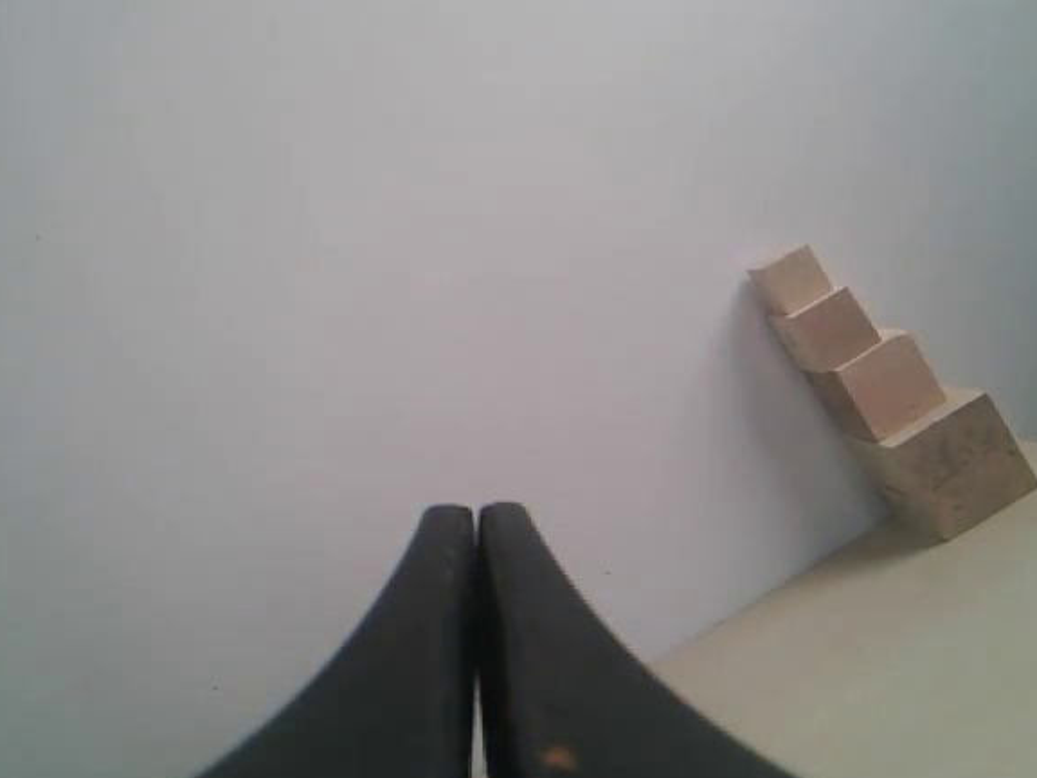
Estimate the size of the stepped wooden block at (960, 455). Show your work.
Real size ≈ 9.5 cm
Endpoints: (887, 497), (1007, 429)
Apparent size = sqrt((1007 - 887)^2 + (497 - 429)^2) = 138 px
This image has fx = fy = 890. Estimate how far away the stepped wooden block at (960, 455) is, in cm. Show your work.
Depth = focal length * real size / apparent size = 890 * 9.5 / 138 = 61.3 cm
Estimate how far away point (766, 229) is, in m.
0.680
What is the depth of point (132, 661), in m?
0.652
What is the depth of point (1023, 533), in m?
0.587
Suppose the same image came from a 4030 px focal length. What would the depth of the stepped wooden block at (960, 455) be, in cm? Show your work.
Depth = focal length * real size / apparent size = 4030 * 9.5 / 138 = 277.4 cm
